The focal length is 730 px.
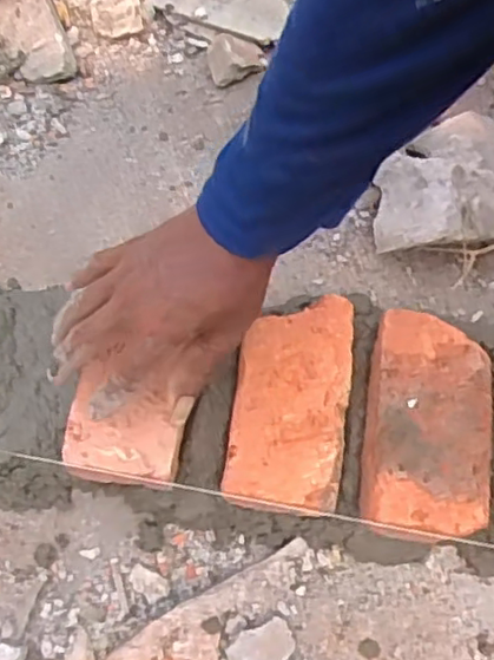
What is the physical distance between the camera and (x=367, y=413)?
1.818 feet

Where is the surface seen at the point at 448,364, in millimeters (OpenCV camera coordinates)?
(144, 24, 547)

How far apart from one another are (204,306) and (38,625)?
26.7cm

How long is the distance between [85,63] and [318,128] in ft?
1.55

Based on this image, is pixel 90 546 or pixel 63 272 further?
pixel 63 272

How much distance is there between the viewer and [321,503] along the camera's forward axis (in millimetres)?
504

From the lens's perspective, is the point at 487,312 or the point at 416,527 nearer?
the point at 416,527

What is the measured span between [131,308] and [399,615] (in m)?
0.29

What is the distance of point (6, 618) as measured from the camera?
0.51 meters

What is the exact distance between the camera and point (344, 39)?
332mm

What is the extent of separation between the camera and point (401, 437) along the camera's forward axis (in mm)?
521

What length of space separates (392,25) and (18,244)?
436 millimetres

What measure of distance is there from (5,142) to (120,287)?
32.6 cm

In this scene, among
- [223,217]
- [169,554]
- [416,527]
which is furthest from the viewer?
[169,554]

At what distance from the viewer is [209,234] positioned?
432mm

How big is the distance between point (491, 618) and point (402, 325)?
21.4cm

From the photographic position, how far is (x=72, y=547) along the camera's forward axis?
547 millimetres

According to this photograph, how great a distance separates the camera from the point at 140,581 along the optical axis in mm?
534

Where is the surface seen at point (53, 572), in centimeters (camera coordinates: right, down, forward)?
(-14.2, 17.7, 53.5)

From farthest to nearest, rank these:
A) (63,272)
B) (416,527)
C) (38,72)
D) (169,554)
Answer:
(38,72)
(63,272)
(169,554)
(416,527)

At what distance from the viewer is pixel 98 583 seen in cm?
53.7

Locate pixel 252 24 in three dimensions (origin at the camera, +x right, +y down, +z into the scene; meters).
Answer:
(0.006, -0.323, 0.767)

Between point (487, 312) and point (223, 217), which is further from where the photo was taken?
point (487, 312)
